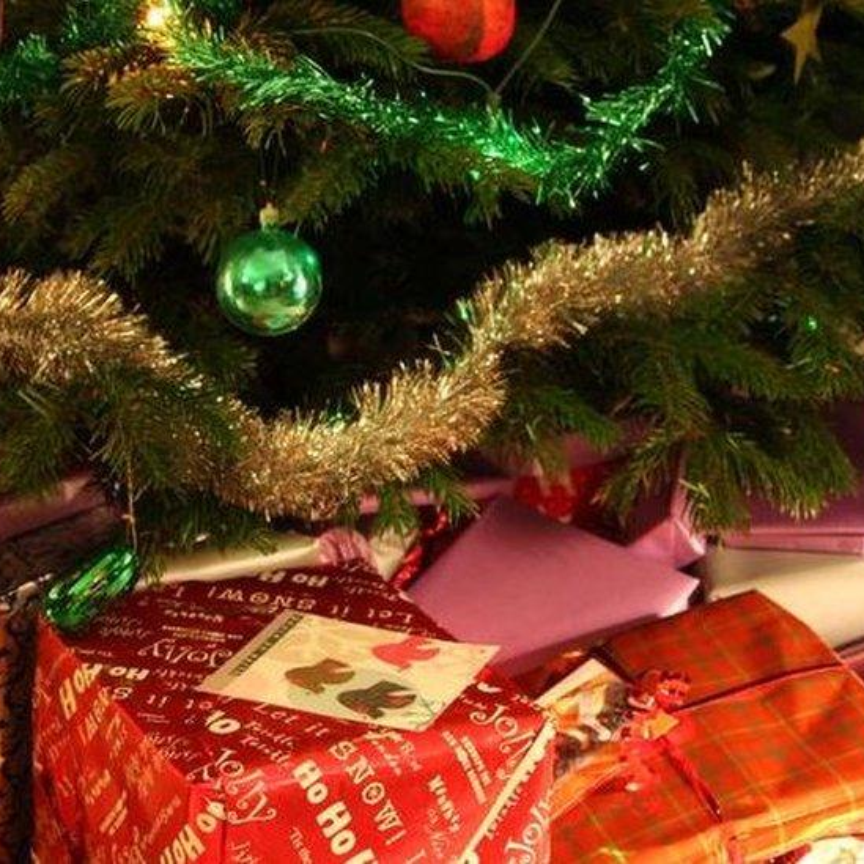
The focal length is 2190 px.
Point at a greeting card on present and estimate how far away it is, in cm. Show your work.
Location: (348, 672)
Endpoints: (213, 672), (474, 679)
Size in pixels = √((474 - 213)² + (679 - 672)²) = 261 px
Real size ≈ 12.7 cm
Depth = focal length · real size / size in pixels = 2190 · 12.7 / 261 = 106.6 cm
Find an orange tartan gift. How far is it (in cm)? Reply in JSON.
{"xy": [742, 745], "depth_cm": 120.5}
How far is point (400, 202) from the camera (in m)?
1.270
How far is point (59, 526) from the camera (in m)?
1.220
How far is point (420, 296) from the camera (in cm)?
133.9
